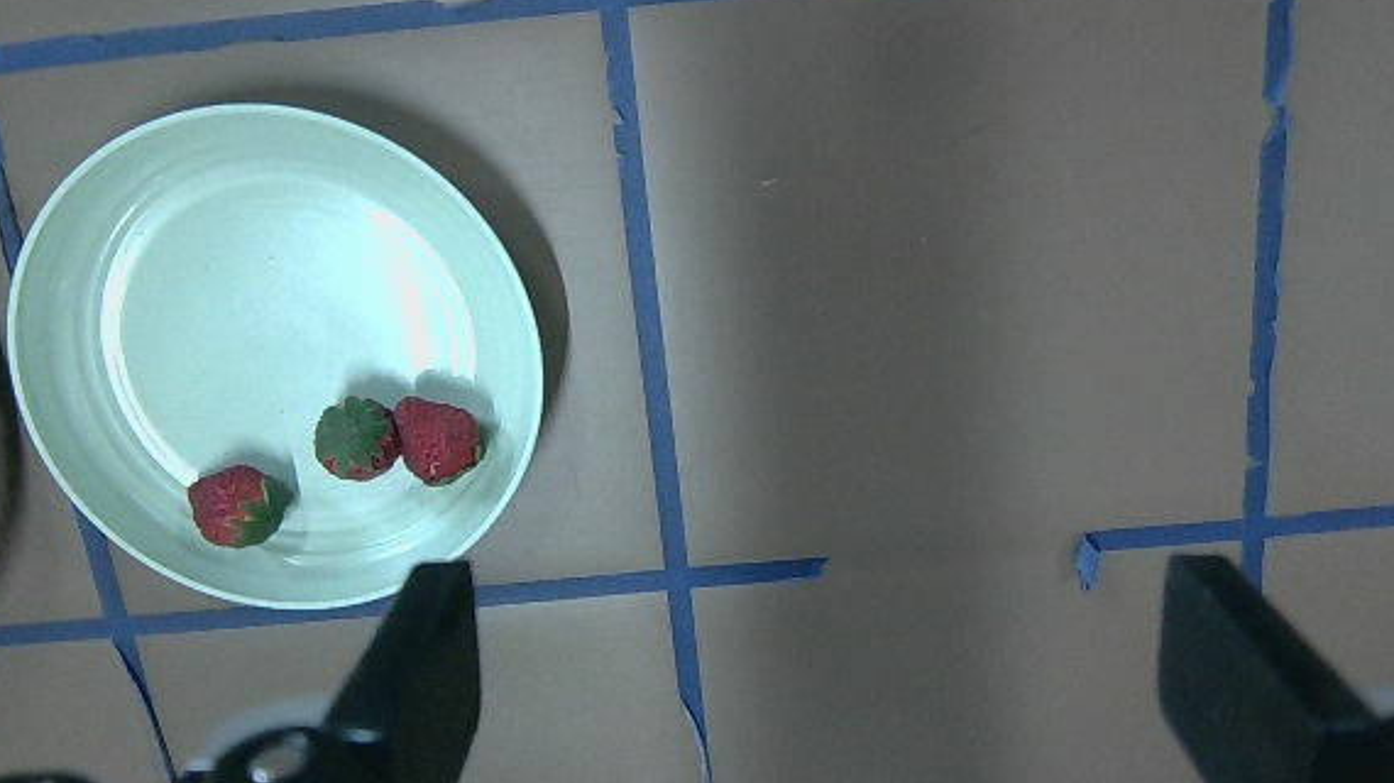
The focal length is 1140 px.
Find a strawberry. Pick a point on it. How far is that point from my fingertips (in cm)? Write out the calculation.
Where the fingertips would meet: pixel (815, 589), depth ≈ 15.9 cm
Strawberry: pixel (438, 436), depth ≈ 42.5 cm
Forward = object depth − fingertip depth = 42.5 − 15.9 = 26.6 cm
Right of the fingertips ≈ -12.1 cm
Down from the fingertips ≈ 0.8 cm
Straight-line distance = √(forward² + right² + down²) = √(26.6² + (-12.1)² + 0.8²) = 29.2 cm
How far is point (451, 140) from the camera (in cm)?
42.4
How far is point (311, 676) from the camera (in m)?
0.493
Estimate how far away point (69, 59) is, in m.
0.416
